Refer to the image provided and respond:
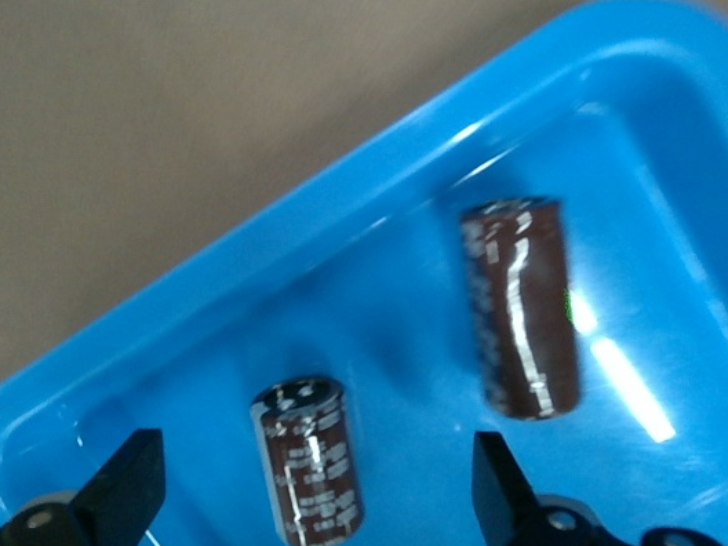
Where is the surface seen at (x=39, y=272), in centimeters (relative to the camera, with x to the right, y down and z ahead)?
(-11.3, 0.0, 18.2)

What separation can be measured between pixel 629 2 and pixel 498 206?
59mm

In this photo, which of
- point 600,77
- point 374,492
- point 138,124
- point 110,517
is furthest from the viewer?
point 374,492

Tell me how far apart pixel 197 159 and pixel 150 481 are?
9.8 centimetres

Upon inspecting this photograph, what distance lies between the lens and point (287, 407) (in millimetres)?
162

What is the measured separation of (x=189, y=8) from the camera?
16.2 cm

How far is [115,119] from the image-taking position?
0.558ft

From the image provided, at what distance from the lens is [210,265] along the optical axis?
0.478 feet

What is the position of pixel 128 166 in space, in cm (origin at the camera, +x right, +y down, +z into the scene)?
(-7.8, -3.5, 17.3)

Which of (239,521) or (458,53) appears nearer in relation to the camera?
(458,53)

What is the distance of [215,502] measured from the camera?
7.75 inches

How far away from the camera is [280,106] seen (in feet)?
0.548

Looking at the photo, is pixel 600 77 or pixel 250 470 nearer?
pixel 600 77

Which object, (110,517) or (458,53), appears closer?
(110,517)

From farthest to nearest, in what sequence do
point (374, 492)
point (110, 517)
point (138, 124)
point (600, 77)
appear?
point (374, 492) > point (138, 124) > point (600, 77) > point (110, 517)

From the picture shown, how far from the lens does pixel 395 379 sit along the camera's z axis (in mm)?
182

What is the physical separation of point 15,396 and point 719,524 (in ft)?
0.766

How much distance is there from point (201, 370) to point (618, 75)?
156mm

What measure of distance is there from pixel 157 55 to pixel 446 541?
19.3cm

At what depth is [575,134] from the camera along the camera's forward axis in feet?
0.531

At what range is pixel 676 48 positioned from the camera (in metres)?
0.129

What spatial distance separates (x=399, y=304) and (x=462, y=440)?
0.176ft

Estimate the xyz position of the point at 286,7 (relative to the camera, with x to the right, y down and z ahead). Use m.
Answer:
(-0.024, -0.082, 0.161)
